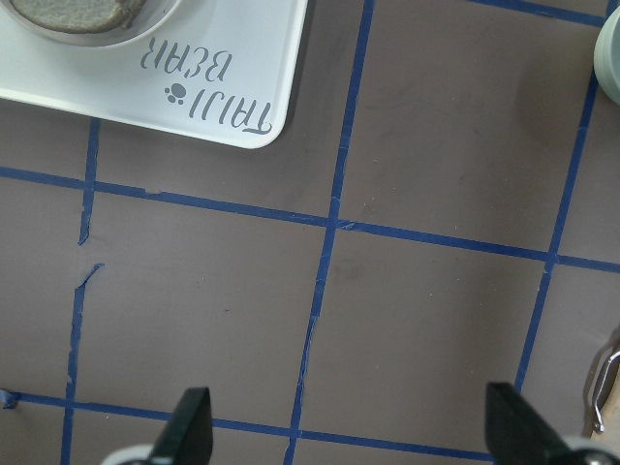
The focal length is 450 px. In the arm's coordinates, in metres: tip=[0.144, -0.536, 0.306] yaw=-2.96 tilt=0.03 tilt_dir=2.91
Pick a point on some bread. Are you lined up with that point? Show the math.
Bread: at (74, 16)
Going straight down, the gripper lands at: (315, 257)
Offset right in the image: about -0.213 m
Offset up in the image: about 0.228 m
Image right, in the arm's axes = (cos(yaw), sin(yaw)) = (cos(-2.96), sin(-2.96)) = (-0.984, -0.181)
Image up, in the arm's axes = (-sin(yaw), cos(yaw)) = (0.181, -0.984)
Move = offset right * image right + offset up * image up = -0.213 * (-0.984, -0.181) + 0.228 * (0.181, -0.984) = (0.251, -0.186) m
Target = tip + move = (0.144, -0.536) + (0.251, -0.186) = (0.395, -0.722) m
Length of the move = sqrt(0.251^2 + (-0.186)^2) = 0.312 m
Lined up (within 0.02 m)? 0.312 >= 0.02, so no
